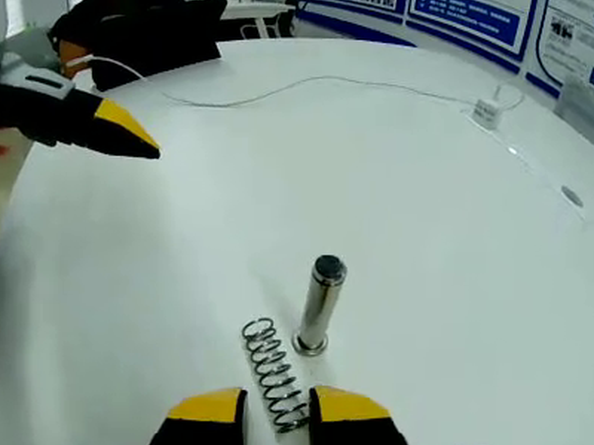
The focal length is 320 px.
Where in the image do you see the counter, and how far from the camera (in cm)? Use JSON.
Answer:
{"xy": [468, 248], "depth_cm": 20.0}

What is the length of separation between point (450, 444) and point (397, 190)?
0.18 meters

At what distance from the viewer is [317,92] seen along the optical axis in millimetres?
385

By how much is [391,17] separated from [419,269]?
3122mm

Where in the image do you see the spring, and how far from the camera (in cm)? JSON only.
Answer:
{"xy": [275, 377], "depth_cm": 12.6}

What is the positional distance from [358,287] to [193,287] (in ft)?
0.30

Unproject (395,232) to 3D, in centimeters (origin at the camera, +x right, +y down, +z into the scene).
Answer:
(6.7, 0.6, 20.4)

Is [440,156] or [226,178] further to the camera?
[440,156]

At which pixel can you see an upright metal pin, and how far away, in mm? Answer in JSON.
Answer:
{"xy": [320, 304], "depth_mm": 109}

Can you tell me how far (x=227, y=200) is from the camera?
21.2 cm

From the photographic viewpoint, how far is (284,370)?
12.6 cm

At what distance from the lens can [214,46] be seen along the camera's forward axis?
0.49 meters

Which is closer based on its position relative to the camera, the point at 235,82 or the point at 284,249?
the point at 284,249

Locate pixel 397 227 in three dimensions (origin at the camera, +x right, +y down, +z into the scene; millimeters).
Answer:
(69, 3, 207)

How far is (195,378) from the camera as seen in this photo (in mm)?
122

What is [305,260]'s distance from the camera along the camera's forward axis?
0.18m

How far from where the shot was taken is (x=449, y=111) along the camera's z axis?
1.335ft

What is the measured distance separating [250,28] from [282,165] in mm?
2186

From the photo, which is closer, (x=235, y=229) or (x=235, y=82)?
(x=235, y=229)

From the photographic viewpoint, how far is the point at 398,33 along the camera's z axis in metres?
2.44
